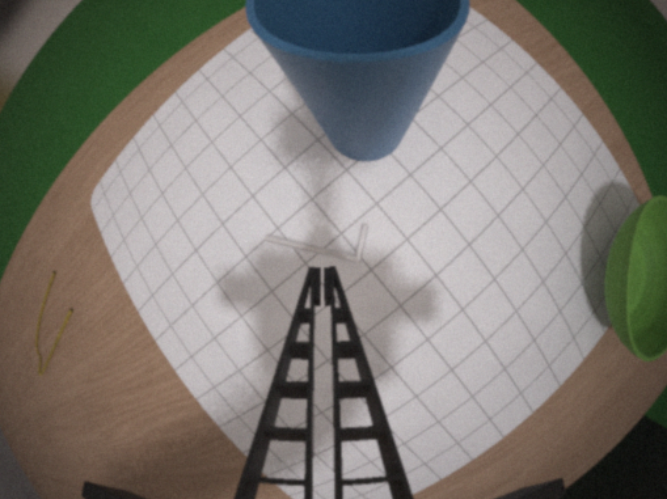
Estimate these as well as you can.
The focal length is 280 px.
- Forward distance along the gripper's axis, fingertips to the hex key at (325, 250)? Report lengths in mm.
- 43 millimetres in the pointing direction.
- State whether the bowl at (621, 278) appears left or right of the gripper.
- That's right.
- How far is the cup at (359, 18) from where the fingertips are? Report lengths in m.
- It's 0.123 metres.
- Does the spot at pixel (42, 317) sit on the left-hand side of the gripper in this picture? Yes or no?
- yes
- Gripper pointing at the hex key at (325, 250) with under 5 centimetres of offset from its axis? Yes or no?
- yes
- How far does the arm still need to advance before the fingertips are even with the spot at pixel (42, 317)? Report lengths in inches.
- 1.2 inches along the approach axis.
